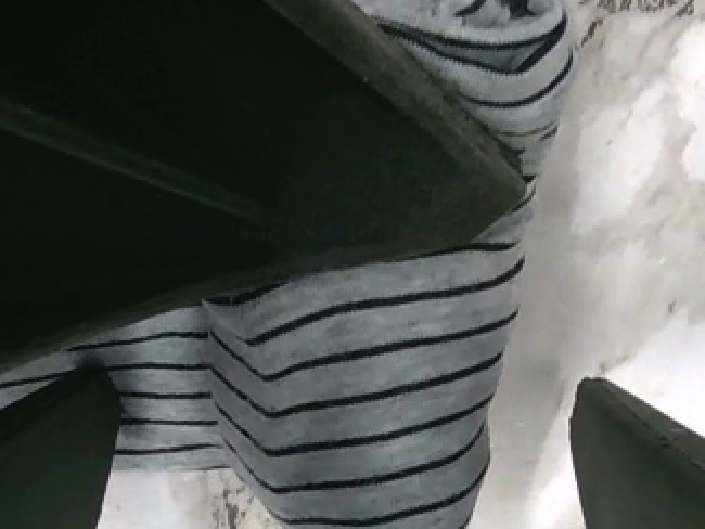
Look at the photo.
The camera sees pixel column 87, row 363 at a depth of 14.0 cm.
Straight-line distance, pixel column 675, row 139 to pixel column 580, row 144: 1.6 cm.
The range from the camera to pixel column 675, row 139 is 14.1 cm.
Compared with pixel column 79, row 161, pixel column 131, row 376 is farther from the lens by 6.4 cm.
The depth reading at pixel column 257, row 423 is 12.7 cm.
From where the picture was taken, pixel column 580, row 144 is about 14.1 cm away.
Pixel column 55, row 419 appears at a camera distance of 11.9 cm.
